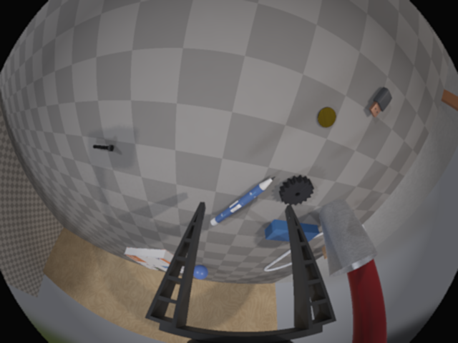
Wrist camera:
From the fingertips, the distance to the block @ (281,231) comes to 3.8 inches.
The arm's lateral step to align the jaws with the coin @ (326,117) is 2.7 inches to the right.
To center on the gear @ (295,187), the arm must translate right.
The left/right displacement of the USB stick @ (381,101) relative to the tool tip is 5.1 inches to the right.
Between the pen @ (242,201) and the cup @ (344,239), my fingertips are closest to the pen.
